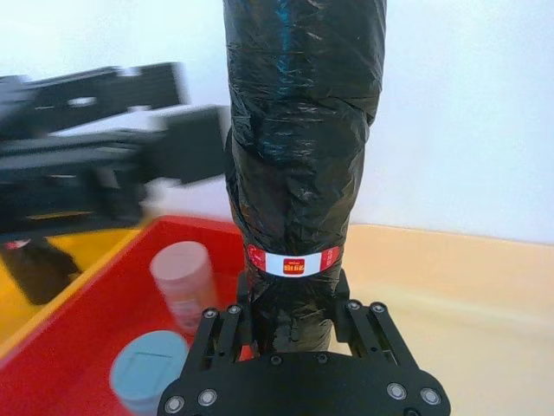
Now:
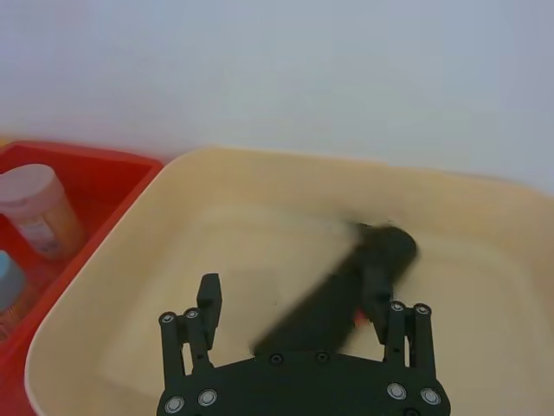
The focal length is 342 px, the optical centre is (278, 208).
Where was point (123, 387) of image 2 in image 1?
out of view
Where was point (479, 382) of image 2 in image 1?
out of view
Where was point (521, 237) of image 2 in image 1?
out of view
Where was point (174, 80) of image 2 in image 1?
hidden
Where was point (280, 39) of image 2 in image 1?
[443, 123]
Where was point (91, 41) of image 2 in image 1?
hidden
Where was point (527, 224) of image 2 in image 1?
out of view
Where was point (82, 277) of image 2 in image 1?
hidden
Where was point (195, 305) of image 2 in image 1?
hidden
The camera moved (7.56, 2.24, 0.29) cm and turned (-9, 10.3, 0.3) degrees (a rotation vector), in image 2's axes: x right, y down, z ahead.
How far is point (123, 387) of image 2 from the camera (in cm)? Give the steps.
Same point in image 1: out of view, so can't triangulate
Depth ≈ 24.3 cm
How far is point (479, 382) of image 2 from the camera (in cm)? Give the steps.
Same point in image 1: out of view, so can't triangulate
Depth ≈ 25.7 cm
